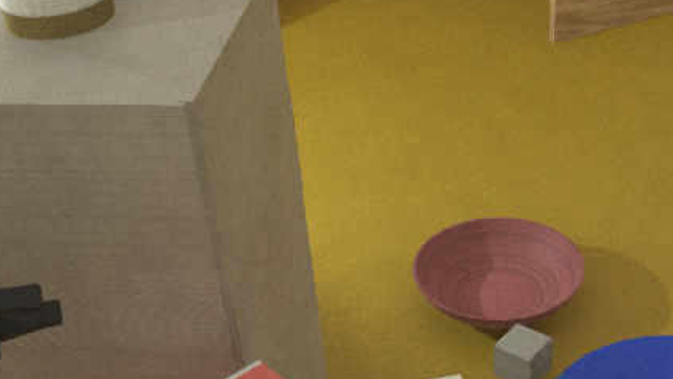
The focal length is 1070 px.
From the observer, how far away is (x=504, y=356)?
101.6cm

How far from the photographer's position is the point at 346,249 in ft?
4.086

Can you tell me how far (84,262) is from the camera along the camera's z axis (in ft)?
2.192

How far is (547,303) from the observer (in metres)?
1.114

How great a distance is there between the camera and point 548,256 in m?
1.163

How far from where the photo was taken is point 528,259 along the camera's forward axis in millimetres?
1176

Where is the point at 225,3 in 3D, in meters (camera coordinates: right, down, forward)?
(-0.070, -0.118, 0.709)

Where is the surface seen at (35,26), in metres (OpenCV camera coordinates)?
(-0.181, -0.098, 0.679)

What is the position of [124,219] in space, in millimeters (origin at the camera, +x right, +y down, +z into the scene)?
(-124, 18, 645)

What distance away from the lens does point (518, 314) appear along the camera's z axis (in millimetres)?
1110

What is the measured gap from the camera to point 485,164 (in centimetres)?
137.6

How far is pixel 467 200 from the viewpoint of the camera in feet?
4.293
